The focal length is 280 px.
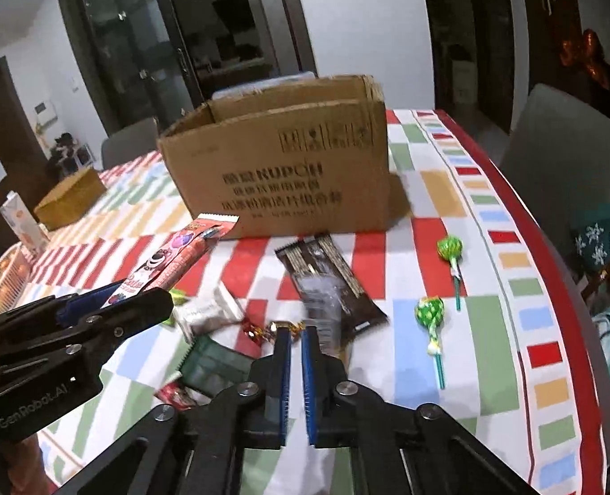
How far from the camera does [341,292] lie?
0.777ft

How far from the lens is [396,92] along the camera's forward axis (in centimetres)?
119.8

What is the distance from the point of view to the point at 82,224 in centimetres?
53.3

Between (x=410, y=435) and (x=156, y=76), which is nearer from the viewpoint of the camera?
(x=410, y=435)

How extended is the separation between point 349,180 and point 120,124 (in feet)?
7.07

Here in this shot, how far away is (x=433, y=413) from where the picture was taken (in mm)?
62

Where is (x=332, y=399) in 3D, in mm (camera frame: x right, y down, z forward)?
(9, 47, 75)

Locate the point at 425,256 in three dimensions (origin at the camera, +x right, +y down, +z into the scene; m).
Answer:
(0.125, 0.008, 0.266)

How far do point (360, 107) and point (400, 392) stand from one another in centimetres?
22.5

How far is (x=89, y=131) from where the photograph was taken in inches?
59.80

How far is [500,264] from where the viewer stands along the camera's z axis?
23.7 cm

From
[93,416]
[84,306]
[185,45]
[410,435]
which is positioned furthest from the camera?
[185,45]

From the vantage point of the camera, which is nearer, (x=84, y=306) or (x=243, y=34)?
(x=84, y=306)

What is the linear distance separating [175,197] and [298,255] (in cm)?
32.6

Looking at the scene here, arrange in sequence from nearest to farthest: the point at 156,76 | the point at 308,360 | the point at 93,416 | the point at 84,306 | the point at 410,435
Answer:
1. the point at 410,435
2. the point at 308,360
3. the point at 84,306
4. the point at 93,416
5. the point at 156,76

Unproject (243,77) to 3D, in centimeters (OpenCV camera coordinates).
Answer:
(-74.8, -215.6, 293.6)

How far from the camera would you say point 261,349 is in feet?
0.74

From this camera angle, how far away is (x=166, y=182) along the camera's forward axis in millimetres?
545

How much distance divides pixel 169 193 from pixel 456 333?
53.0cm

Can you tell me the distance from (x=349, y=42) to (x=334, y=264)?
4.263 feet

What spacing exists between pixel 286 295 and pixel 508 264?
23.9 centimetres

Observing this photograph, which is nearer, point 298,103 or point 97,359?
point 97,359

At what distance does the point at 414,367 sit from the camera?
7.44 inches
